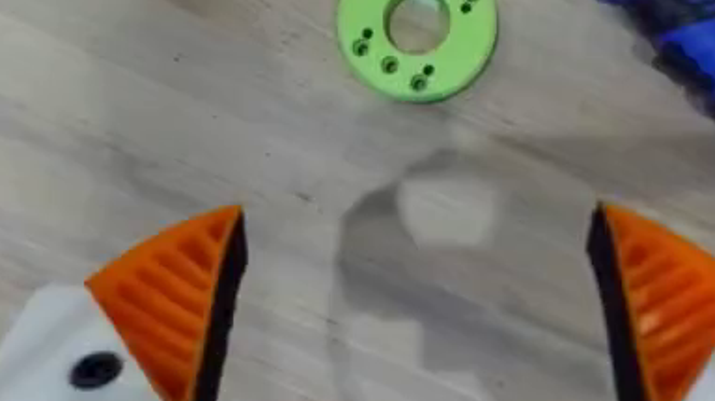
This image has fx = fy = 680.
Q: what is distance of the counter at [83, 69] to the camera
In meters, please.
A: About 0.424 metres
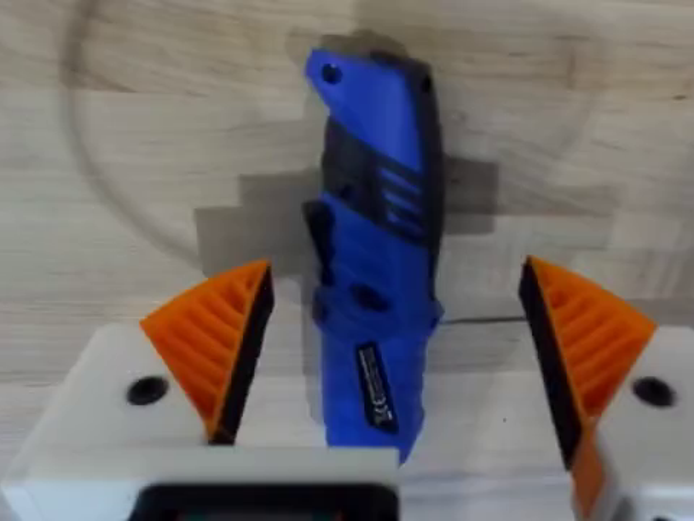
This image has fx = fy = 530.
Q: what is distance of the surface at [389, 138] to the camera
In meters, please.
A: About 0.180 metres
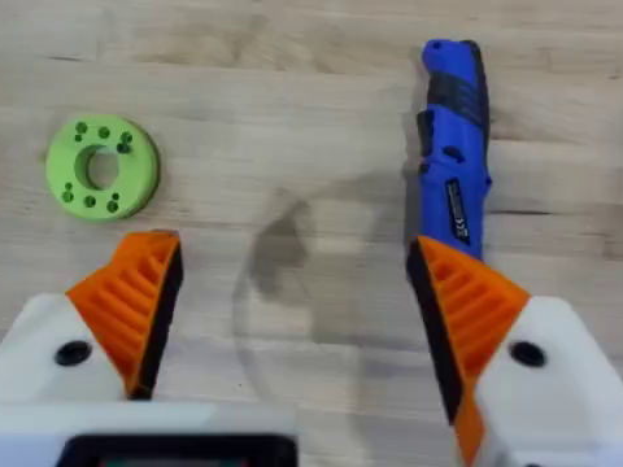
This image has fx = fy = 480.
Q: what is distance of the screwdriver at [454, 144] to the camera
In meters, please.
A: About 0.358 metres
